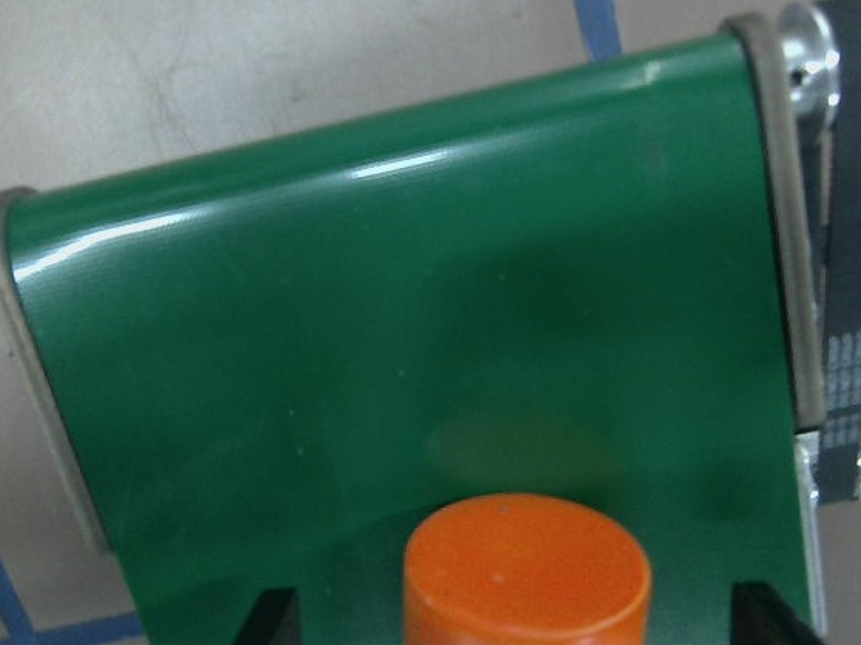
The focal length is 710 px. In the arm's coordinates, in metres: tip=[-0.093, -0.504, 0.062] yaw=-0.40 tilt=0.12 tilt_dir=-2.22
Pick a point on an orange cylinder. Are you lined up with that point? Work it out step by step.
Orange cylinder: at (527, 605)
Where the gripper would land: (509, 602)
Offset right in the image ≈ 0.002 m
Offset up in the image ≈ 0.017 m
Image right, in the arm's axes = (cos(yaw), sin(yaw)) = (cos(-0.40), sin(-0.40)) = (0.921, -0.389)
Image up, in the arm's axes = (-sin(yaw), cos(yaw)) = (0.389, 0.921)
Move = offset right × image right + offset up × image up = 0.002 × (0.921, -0.389) + 0.017 × (0.389, 0.921) = (0.008, 0.015) m
New position = tip + move = (-0.093, -0.504) + (0.008, 0.015) = (-0.085, -0.489) m
Length of the move = √(0.008² + 0.015²) = 0.017 m
Lined up (within 0.02 m)? 0.017 < 0.02, so yes
